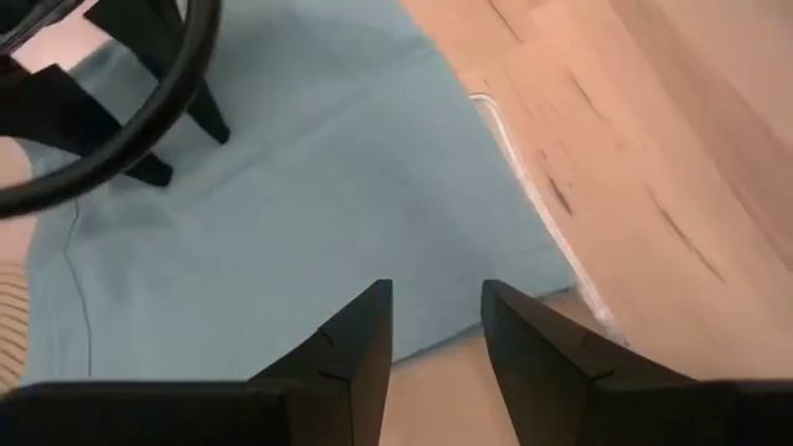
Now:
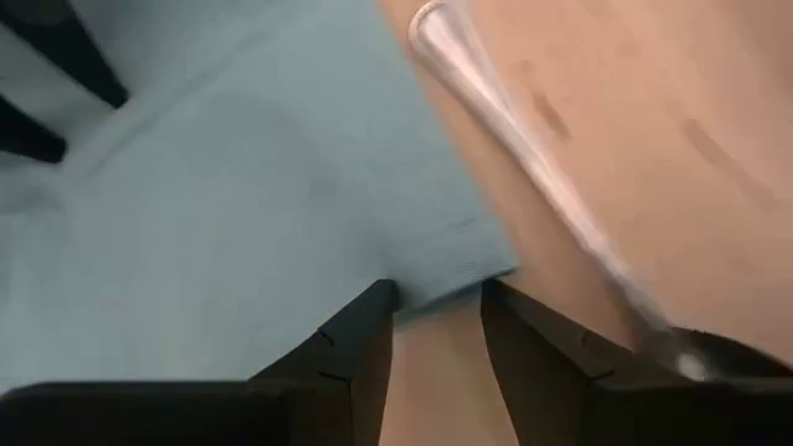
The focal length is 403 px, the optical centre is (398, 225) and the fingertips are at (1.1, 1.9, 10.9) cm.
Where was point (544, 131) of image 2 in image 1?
[555, 207]
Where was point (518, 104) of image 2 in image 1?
[536, 182]
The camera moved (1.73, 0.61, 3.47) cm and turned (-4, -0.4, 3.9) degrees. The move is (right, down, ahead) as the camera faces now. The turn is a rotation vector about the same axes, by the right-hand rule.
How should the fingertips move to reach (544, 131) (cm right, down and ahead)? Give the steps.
In image 1: (555, 207)
Lens distortion: small
Corrected for the turn = (555, 207) rotated by (4, 0.4, -3.9) degrees = (557, 168)
Shift in y = 168 - 131 = 37 px
Pixels from centre = 168 - 225 = -57 px
Depth = (focal length * move down - pixels from centre * move ahead) / shift = (403 * 0.61 - (-57) * 3.47) / 37 = (245.83 - (-197.79)) / 37 = 443.62 / 37 = 12.0 cm
Right of the camera = (x - centre x) * depth / focal length = (544 - 398) * 12.0 / 403 = 4.3 cm
Down from the camera = (y - centre y) * depth / focal length = (131 - 225) * 12.0 / 403 = -2.8 cm
From the fingertips = (right, down, depth) - fingertips = (4.3, -2.8, 12.0) - (1.1, 1.9, 10.9) = (3.2, -4.7, 1.1) cm
If I closed now, would that point be between the fingertips? no
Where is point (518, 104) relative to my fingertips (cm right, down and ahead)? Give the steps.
In image 1: (536, 182)
Lens distortion: small
Corrected for the turn = (536, 182) rotated by (4, 0.4, -3.9) degrees = (536, 144)
Shift in y = 144 - 104 = 40 px
Pixels from centre = 144 - 225 = -81 px
Depth = (focal length * move down - pixels from centre * move ahead) / shift = (403 * 0.61 - (-81) * 3.47) / 40 = (245.83 - (-281.07)) / 40 = 526.9 / 40 = 13.2 cm
Right of the camera = (x - centre x) * depth / focal length = (518 - 398) * 13.2 / 403 = 3.9 cm
Down from the camera = (y - centre y) * depth / focal length = (104 - 225) * 13.2 / 403 = -4.0 cm
From the fingertips = (right, down, depth) - fingertips = (3.9, -4.0, 13.2) - (1.1, 1.9, 10.9) = (2.8, -5.9, 2.3) cm
If I closed now, would that point be between the fingertips? no
